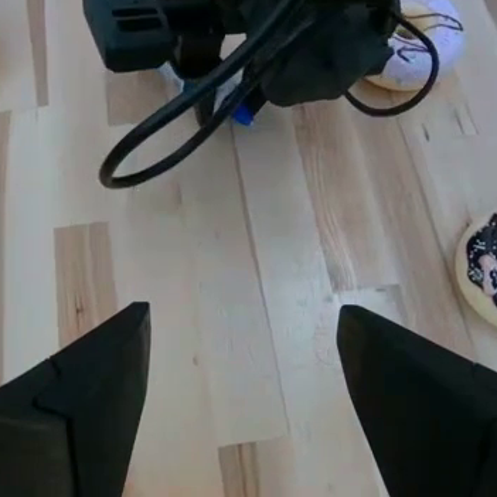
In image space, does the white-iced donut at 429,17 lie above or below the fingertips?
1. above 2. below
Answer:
1.
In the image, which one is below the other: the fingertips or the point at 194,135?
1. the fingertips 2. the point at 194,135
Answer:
1.
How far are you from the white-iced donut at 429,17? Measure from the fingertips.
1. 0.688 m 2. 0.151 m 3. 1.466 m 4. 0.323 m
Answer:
4.
